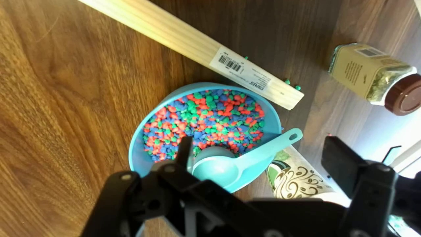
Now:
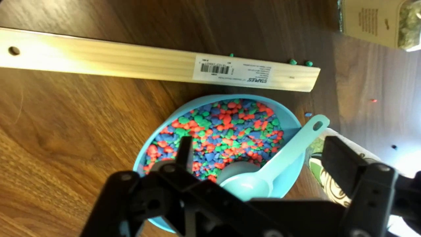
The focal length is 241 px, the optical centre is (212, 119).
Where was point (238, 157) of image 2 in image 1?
[220, 143]
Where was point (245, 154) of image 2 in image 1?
[226, 142]
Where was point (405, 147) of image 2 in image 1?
hidden
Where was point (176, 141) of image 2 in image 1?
[183, 111]
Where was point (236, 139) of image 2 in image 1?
[227, 127]
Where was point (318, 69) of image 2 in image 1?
[302, 94]
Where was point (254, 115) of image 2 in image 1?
[250, 112]
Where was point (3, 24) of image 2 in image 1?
out of view
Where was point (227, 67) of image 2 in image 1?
[239, 66]
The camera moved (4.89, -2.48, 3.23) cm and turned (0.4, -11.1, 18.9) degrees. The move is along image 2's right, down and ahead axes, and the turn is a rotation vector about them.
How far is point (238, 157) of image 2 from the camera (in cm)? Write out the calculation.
In image 1: (220, 143)
Lens distortion: small
With the camera's turn undone = (220, 143) rotated by (-0.4, 11.1, -18.9) degrees = (275, 134)
Parallax in x = 275 − 238 = 37 px
Pixels from centre = 275 − 212 = 63 px
Depth = (focal length × move right − pixels from centre × move ahead) ÷ parallax = (241 × 4.89 − 63 × 3.23) ÷ 37 = (1178.49 − 203.49) ÷ 37 = 975 ÷ 37 = 26.4 cm
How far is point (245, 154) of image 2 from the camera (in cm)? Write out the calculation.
In image 1: (226, 142)
Lens distortion: small
With the camera's turn undone = (226, 142) rotated by (-0.4, 11.1, -18.9) degrees = (280, 131)
Parallax in x = 280 − 245 = 35 px
Pixels from centre = 280 − 212 = 68 px
Depth = (focal length × move right − pixels from centre × move ahead) ÷ parallax = (241 × 4.89 − 68 × 3.23) ÷ 35 = (1178.49 − 219.64) ÷ 35 = 958.85 ÷ 35 = 27.4 cm
